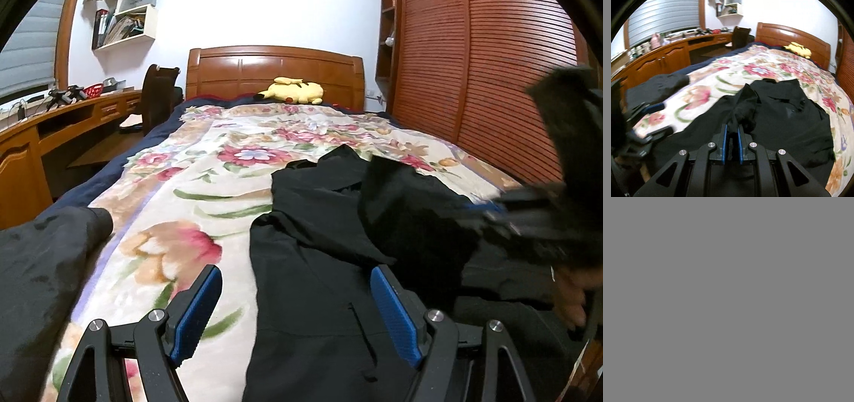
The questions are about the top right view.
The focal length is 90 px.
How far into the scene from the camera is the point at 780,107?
296 millimetres

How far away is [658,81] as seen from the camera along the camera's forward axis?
379 millimetres

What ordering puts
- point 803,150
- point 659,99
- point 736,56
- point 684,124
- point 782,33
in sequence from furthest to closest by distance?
point 782,33 > point 736,56 > point 659,99 > point 684,124 > point 803,150

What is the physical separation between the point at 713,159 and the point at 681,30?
1.770 m

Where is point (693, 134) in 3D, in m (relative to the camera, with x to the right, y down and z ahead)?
(-0.103, 0.086, 0.228)

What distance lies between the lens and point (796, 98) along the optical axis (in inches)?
12.87

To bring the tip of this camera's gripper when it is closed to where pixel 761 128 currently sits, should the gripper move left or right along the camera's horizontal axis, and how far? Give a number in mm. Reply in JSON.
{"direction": "right", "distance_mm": 81}

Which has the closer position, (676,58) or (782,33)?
(676,58)

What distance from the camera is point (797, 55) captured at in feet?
3.244

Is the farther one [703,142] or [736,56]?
[736,56]

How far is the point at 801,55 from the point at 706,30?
1566 mm

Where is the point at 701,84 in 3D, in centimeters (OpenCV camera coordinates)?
(-14.7, -9.2, 43.4)

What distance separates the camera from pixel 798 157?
15.4 cm

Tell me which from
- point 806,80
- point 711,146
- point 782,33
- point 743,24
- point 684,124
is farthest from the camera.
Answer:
point 743,24

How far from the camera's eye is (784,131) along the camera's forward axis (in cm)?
22.7

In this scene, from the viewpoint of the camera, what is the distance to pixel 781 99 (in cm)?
33.0

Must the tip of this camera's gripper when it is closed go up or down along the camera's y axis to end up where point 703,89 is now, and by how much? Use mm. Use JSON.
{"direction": "up", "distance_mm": 98}

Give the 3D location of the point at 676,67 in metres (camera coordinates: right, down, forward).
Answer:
(-0.667, -0.430, 0.939)

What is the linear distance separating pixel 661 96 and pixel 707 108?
0.763 ft

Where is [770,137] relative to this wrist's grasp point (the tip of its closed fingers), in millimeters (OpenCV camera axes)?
(101, 53, 91)

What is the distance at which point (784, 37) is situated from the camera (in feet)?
3.580

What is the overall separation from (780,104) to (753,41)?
1592mm

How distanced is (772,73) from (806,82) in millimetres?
258

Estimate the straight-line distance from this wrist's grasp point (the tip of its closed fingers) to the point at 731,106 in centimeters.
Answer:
17.5

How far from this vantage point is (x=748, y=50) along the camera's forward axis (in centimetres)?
107.0

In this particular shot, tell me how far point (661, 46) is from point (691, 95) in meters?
0.923

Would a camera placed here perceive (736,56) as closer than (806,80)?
No
